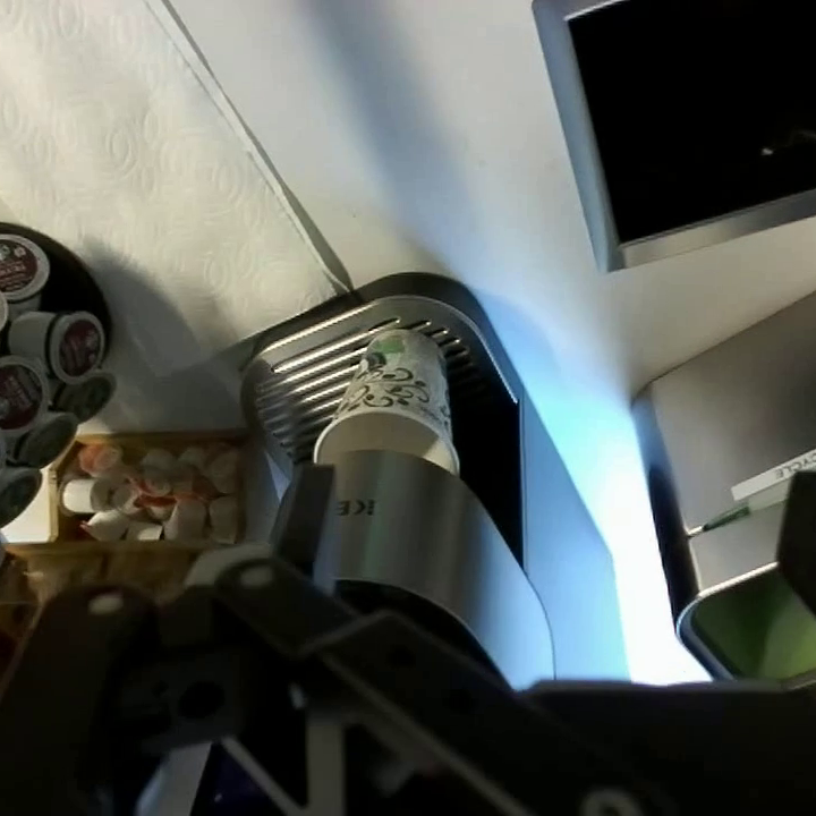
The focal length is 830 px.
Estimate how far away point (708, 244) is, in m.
0.546
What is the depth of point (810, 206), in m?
0.529
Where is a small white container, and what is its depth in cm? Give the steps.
Location: (60, 341)
Endpoints: (57, 314), (57, 380)
Apparent size = 380 - 314 = 66 px
True size ≈ 4.4 cm
Depth = focal length * true size / apparent size = 830 * 4.4 / 66 = 55.3 cm
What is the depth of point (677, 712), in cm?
9.2
